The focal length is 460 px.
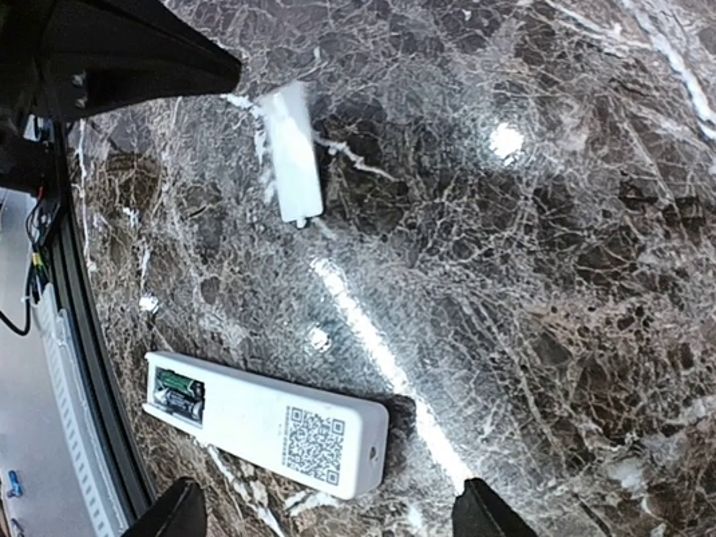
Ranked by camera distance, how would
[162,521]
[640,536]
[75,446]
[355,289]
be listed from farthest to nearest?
[75,446] > [355,289] > [640,536] > [162,521]

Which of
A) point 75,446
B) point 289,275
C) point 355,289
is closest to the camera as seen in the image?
point 355,289

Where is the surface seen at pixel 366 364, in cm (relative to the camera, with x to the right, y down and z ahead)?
(0.3, 3.8, 17.8)

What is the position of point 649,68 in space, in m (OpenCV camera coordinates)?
(0.101, -0.068, 0.126)

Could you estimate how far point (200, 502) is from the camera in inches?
3.58

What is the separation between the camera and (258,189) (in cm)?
22.7

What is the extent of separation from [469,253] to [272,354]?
103 millimetres

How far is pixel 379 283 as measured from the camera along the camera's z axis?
17.9cm

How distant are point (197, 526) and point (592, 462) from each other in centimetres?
11.7

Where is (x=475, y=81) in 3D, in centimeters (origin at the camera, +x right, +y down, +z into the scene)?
(4.6, -7.2, 16.4)

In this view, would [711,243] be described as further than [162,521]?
Yes

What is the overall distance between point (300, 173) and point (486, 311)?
10.4cm

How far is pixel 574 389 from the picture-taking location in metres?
0.132

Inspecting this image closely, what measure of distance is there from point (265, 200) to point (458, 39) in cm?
11.9

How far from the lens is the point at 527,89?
15.2cm

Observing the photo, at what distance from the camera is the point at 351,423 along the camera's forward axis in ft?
0.504

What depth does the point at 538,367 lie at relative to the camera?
5.52 inches

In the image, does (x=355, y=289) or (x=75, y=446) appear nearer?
(x=355, y=289)

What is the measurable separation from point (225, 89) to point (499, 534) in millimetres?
172

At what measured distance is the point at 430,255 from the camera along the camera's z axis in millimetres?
168

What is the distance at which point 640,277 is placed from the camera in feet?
0.409

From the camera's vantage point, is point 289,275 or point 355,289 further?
point 289,275

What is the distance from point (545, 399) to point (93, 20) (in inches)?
7.61
